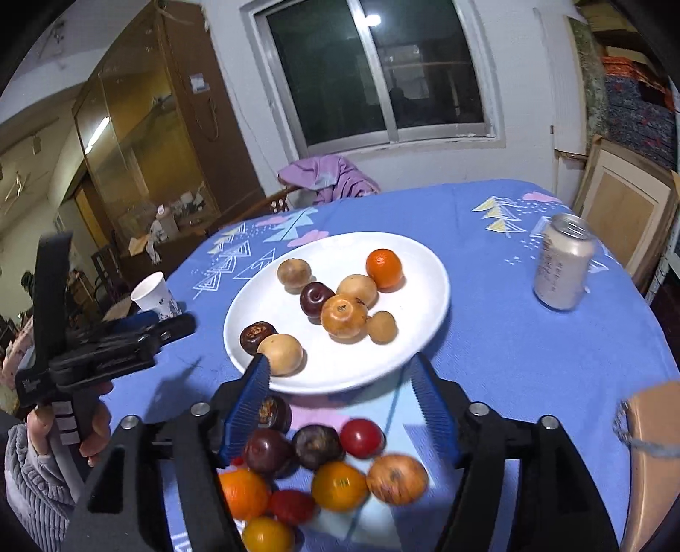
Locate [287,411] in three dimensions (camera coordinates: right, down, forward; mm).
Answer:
(-47, 120, 209)

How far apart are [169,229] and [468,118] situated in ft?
5.55

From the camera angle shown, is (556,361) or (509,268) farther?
(509,268)

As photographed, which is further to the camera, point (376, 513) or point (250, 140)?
point (250, 140)

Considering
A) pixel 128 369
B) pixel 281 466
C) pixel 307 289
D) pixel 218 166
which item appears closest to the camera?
pixel 128 369

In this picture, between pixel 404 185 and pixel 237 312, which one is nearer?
pixel 237 312

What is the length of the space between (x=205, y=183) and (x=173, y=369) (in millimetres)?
1058

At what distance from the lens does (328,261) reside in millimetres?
382

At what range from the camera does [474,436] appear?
0.06 m

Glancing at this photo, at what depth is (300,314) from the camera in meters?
0.31

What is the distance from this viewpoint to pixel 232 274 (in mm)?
469

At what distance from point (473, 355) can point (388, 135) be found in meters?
1.35

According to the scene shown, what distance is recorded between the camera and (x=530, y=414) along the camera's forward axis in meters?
0.15

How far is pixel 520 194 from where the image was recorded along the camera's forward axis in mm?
416

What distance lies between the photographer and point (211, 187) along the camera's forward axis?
1116 millimetres

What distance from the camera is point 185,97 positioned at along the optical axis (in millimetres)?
854

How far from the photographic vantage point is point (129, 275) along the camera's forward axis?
4.660 ft

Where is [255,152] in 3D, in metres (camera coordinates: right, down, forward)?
(-0.493, -0.724, 1.362)

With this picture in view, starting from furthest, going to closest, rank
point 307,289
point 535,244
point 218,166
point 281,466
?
point 218,166, point 535,244, point 307,289, point 281,466

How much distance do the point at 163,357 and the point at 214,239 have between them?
0.41 meters

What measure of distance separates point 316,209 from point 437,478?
0.56 meters

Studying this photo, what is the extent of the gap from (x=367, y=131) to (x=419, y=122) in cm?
29.4

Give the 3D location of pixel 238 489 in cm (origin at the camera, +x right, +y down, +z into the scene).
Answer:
(-6.9, 14.2, 12.3)
